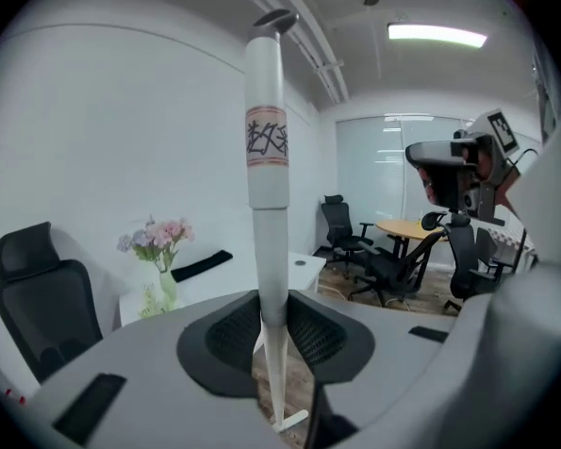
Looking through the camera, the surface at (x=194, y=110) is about 59.1 centimeters away.
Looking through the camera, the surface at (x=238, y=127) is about 86.9 centimeters away.
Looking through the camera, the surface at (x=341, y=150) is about 222.8 centimeters away.
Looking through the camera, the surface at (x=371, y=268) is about 123.5 centimeters away.
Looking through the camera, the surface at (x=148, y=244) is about 34.8 centimeters away.
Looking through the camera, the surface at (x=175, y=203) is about 61.2 centimeters away.
